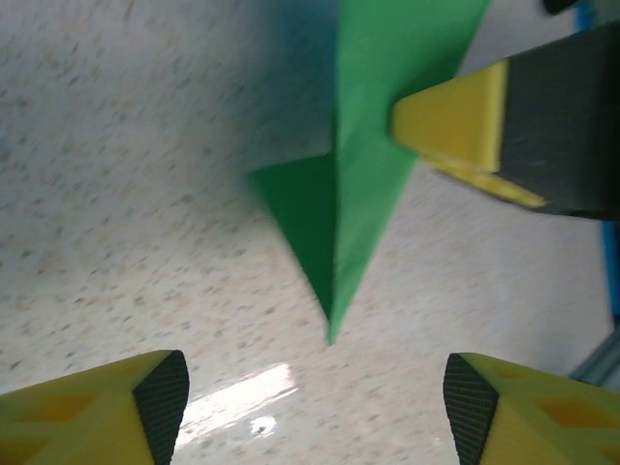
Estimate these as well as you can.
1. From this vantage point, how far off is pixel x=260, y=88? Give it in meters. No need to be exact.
The camera is 0.21 meters from pixel x=260, y=88.
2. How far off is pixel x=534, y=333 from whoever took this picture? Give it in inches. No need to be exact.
It's 15 inches away.
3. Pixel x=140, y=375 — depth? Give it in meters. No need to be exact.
0.08 meters or so.
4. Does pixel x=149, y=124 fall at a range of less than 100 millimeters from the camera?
No
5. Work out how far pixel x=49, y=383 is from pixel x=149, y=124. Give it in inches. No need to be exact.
5 inches
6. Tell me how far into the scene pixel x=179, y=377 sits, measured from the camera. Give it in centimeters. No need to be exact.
Roughly 9 centimeters from the viewpoint.
